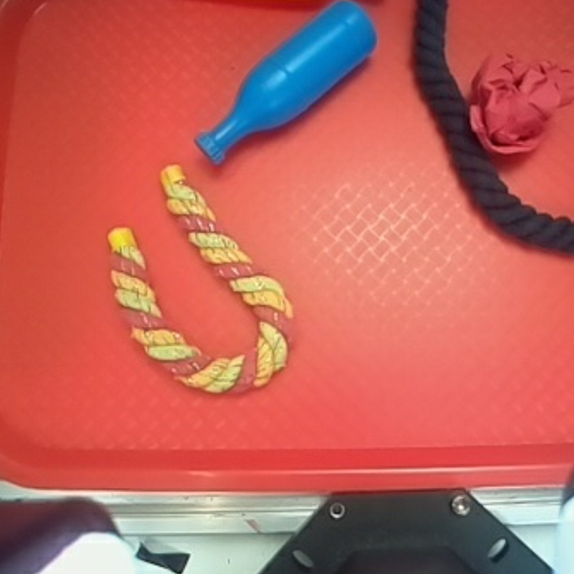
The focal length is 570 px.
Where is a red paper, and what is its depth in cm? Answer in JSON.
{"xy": [518, 101], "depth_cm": 26.9}
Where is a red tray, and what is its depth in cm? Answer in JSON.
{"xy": [21, 398], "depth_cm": 28.7}
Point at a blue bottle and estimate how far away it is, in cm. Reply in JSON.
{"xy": [290, 76], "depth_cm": 28.6}
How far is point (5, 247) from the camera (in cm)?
29.6
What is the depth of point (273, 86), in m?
0.285
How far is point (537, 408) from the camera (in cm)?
29.1
